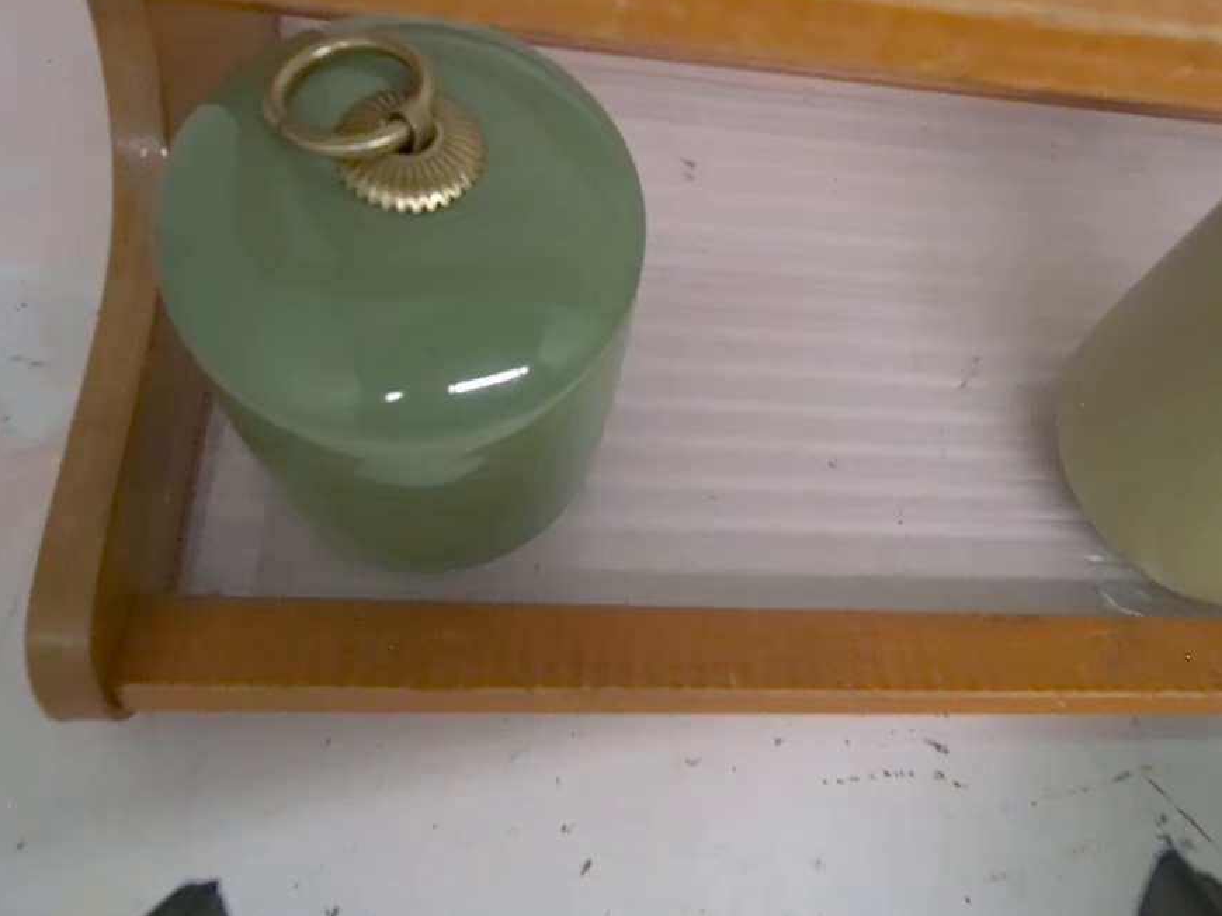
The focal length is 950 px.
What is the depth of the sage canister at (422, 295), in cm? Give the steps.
Actual size ≈ 7.0 cm
Endpoints: (154, 237), (626, 340)
Size in the image = √((626 - 154)² + (340 - 237)²) = 483 px
Distance from the camera = focal length × actual size / size in the image = 950 × 7.0 / 483 = 13.8 cm
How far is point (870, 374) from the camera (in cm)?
25.0
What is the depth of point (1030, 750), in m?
0.227
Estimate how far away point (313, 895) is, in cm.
19.0
